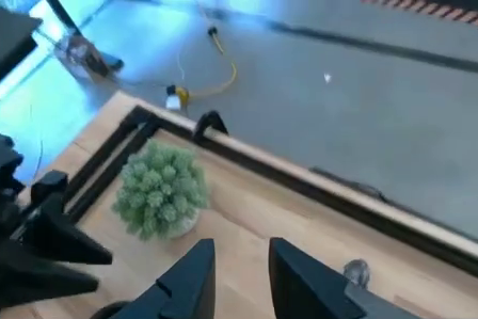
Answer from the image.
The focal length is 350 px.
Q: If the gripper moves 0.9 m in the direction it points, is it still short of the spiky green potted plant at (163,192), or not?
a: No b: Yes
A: a
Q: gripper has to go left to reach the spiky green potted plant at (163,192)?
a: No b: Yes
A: b
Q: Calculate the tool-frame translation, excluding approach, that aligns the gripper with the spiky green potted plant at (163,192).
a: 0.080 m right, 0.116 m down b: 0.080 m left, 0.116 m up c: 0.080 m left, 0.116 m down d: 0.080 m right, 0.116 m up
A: c
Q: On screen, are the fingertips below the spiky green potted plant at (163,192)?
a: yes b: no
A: a
